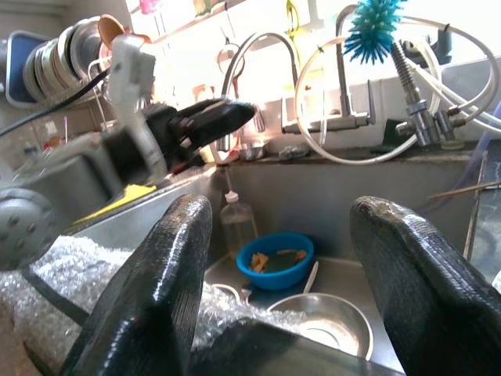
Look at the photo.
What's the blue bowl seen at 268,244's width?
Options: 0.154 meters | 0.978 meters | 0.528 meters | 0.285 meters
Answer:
0.154 meters
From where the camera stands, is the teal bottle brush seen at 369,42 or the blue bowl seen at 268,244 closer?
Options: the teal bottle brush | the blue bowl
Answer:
the teal bottle brush
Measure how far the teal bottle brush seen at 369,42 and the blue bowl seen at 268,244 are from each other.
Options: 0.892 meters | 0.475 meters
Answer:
0.475 meters
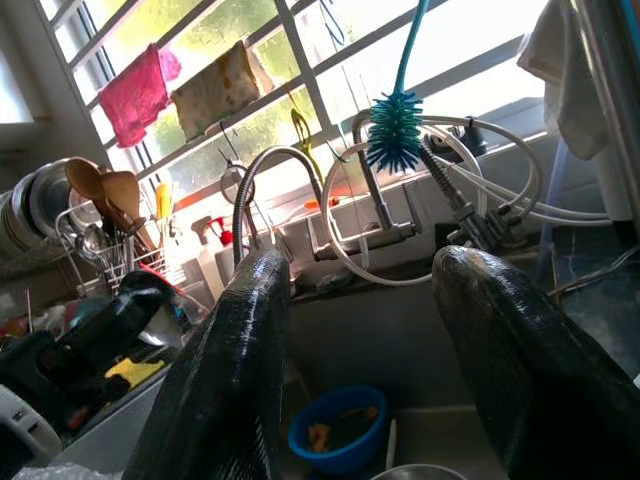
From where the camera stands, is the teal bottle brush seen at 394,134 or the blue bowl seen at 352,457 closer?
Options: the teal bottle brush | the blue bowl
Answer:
the teal bottle brush
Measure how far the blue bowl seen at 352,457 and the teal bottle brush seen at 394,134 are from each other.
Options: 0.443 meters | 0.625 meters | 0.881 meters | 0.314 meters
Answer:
0.443 meters
